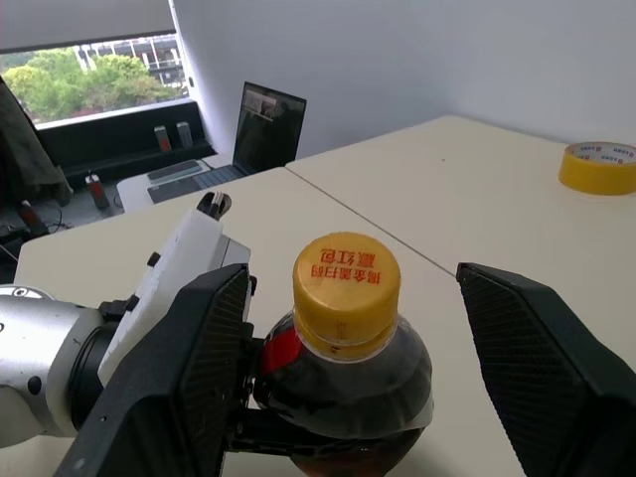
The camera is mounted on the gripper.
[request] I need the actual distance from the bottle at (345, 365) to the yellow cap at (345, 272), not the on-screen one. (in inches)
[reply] 1.1
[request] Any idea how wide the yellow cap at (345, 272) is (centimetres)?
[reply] 2.4
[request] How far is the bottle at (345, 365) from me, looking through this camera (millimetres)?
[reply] 103
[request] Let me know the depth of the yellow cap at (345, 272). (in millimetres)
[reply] 90
